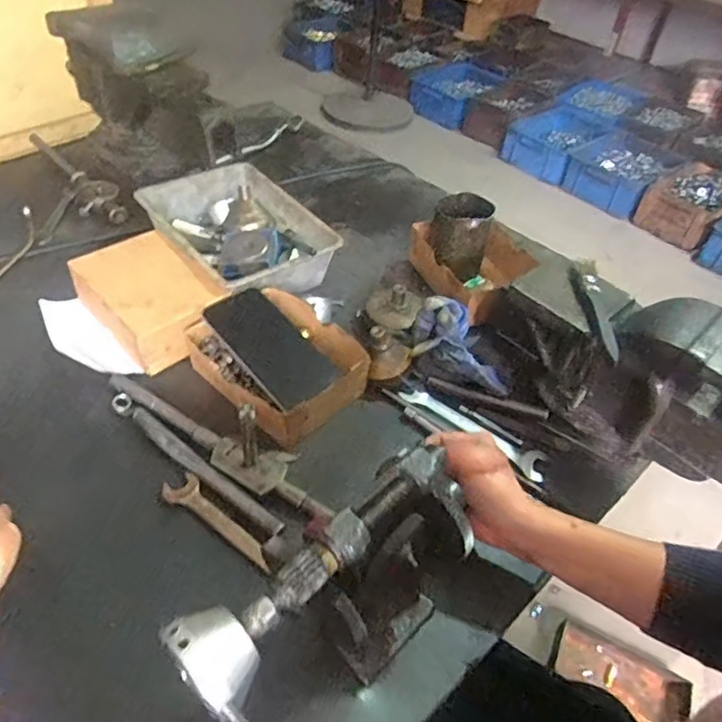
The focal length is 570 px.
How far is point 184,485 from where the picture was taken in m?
0.530

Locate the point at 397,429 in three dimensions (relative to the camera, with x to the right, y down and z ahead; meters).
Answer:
(0.040, 0.075, 0.621)

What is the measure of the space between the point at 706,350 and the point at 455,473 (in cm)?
25.7

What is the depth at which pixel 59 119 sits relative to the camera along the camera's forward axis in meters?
1.963

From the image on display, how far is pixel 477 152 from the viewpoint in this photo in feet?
8.164

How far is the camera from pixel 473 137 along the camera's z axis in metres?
2.526

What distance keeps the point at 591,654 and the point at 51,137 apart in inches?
87.45

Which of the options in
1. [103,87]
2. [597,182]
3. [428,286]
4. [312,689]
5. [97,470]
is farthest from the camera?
[597,182]

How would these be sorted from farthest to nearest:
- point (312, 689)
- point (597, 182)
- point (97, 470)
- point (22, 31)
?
1. point (597, 182)
2. point (22, 31)
3. point (97, 470)
4. point (312, 689)

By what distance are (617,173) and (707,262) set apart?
23.25 inches

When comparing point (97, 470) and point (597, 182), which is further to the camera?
point (597, 182)

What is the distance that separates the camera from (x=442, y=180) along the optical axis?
2.566m

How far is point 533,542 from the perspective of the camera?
1.508 ft

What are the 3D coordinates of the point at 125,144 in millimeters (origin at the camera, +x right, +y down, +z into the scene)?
(-392, -359, 943)

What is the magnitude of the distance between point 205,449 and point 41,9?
6.248 feet

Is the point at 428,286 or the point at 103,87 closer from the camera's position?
the point at 428,286

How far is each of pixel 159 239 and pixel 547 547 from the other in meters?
0.564

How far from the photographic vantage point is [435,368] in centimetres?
64.8

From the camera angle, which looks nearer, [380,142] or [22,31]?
[22,31]

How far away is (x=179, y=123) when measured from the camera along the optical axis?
897mm

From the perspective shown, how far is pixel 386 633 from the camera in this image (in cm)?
45.1

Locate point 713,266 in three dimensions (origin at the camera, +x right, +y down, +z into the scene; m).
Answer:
(1.249, -0.336, 2.008)

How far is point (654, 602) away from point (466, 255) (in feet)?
1.561
